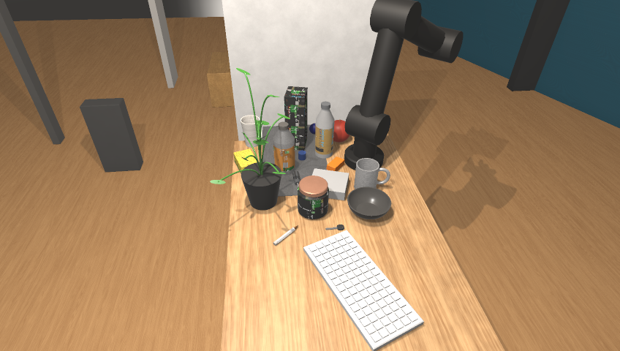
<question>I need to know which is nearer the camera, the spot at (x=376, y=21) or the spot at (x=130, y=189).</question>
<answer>The spot at (x=376, y=21) is the nearer one.</answer>
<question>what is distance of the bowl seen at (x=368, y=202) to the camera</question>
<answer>Estimated at 111.2 centimeters.</answer>
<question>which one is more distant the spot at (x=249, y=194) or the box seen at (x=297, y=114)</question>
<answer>The box seen at (x=297, y=114), it's more distant.</answer>
